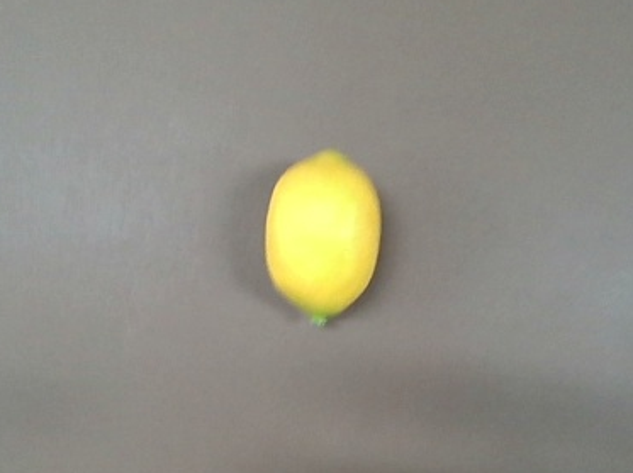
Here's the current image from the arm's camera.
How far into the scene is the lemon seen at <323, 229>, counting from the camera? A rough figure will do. 13 inches
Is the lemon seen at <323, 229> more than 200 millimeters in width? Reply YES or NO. NO
